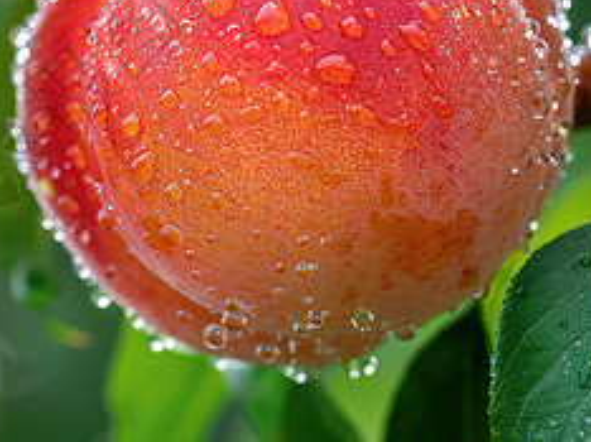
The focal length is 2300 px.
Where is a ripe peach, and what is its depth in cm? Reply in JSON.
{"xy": [294, 112], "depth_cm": 29.5}
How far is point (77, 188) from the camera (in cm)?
32.6
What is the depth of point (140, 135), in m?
0.301
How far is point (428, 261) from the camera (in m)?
0.302
